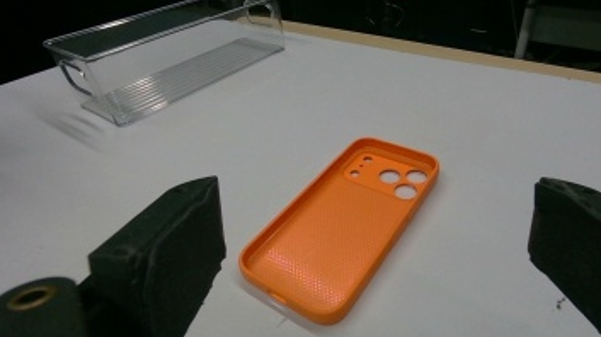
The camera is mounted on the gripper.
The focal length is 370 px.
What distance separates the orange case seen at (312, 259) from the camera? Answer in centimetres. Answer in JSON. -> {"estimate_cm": 22.9}
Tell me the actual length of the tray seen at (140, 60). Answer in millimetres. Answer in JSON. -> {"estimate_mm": 255}
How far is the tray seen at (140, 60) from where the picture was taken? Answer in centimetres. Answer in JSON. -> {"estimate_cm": 37.4}
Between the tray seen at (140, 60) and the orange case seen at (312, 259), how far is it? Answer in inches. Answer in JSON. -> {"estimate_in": 11.4}
